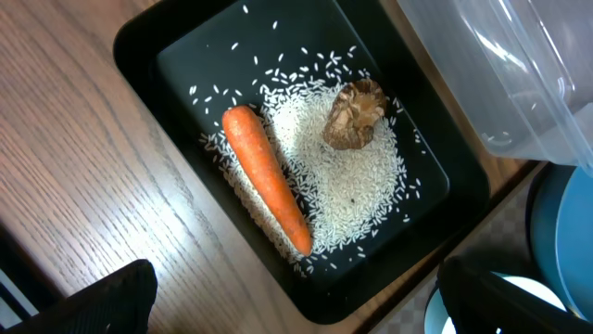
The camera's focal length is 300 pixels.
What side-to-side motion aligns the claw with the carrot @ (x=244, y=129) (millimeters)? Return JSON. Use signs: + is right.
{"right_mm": -40}
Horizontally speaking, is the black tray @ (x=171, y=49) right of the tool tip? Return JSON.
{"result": false}
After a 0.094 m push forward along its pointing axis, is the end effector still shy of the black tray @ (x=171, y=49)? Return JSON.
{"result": true}
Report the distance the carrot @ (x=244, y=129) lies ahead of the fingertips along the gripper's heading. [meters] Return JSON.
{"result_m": 0.144}
